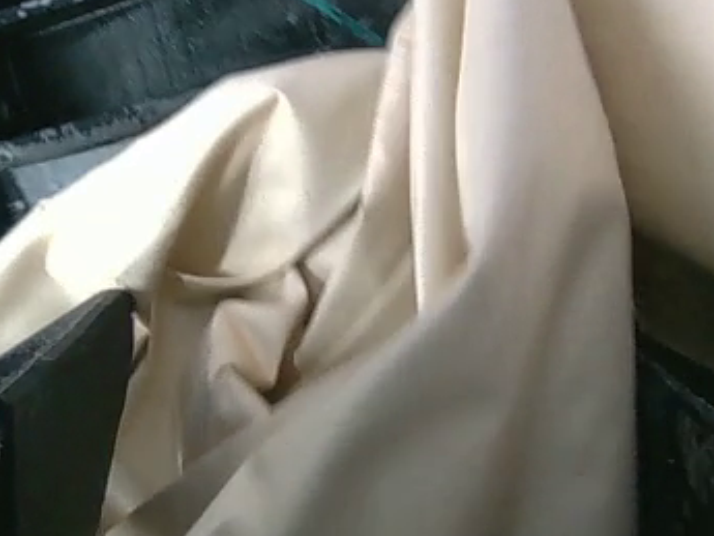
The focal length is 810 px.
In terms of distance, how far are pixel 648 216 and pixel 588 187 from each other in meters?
0.017

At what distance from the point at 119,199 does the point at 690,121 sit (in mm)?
93

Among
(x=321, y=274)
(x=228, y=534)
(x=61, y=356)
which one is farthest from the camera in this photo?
(x=321, y=274)

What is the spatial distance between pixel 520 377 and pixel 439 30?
0.144 ft

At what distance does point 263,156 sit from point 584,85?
0.173 ft

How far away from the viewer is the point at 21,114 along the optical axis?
148 mm

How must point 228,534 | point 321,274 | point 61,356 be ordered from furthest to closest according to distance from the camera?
point 321,274, point 61,356, point 228,534

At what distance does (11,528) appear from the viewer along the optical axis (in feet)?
0.320

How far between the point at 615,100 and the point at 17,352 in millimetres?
90

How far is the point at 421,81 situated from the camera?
10.2 cm

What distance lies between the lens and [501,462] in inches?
3.84

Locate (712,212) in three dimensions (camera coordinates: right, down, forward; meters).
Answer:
(0.046, -0.007, 0.105)

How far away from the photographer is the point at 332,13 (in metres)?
0.131

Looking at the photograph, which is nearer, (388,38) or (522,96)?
(522,96)

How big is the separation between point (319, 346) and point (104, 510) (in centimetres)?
4.7

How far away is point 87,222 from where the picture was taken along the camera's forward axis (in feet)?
0.480

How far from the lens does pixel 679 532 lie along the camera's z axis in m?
0.094

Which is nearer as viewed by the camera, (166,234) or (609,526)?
(609,526)

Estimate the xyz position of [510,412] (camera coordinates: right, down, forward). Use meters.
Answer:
(0.018, 0.017, 0.097)

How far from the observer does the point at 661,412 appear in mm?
99

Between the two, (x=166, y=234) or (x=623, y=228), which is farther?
(x=166, y=234)

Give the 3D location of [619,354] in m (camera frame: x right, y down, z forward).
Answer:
(0.033, 0.011, 0.103)

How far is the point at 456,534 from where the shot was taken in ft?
0.315
